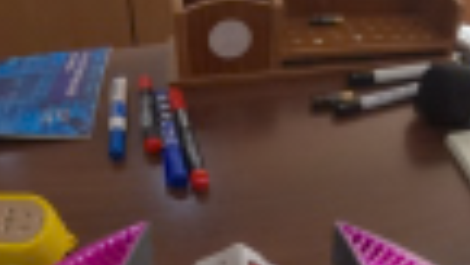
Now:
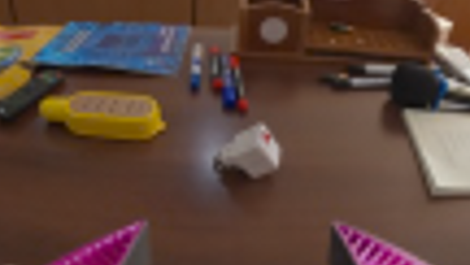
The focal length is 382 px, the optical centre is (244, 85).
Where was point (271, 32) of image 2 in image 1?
[228, 43]
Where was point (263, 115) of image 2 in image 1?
[237, 191]
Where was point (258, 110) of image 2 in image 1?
[228, 183]
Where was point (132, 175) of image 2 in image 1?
out of view
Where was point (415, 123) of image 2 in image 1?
out of view
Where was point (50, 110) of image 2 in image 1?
out of view
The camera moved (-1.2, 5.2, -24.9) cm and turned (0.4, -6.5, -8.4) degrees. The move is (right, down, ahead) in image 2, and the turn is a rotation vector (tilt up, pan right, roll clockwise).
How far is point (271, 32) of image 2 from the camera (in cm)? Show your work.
In image 1: (228, 43)
Lens distortion: small
With the camera's turn undone = (228, 43) rotated by (-0.4, 6.5, 8.4) degrees = (277, 47)
Disparity in y = 47 - 32 = 15 px
Pixels from centre = 47 - 85 = -38 px
Depth = (focal length * move down - pixels from centre * move ahead) / disparity = (382 * 5.2 - (-38) * (-24.9)) / 15 = (1986.4 - 946.2) / 15 = 1040.2 / 15 = 69.3 cm
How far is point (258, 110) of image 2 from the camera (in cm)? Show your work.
In image 1: (228, 183)
Lens distortion: small
With the camera's turn undone = (228, 183) rotated by (-0.4, 6.5, 8.4) degrees = (257, 186)
Disparity in y = 186 - 110 = 76 px
Pixels from centre = 186 - 85 = 101 px
Depth = (focal length * move down - pixels from centre * move ahead) / disparity = (382 * 5.2 - 101 * (-24.9)) / 76 = (1986.4 - (-2514.9)) / 76 = 4501.3 / 76 = 59.2 cm
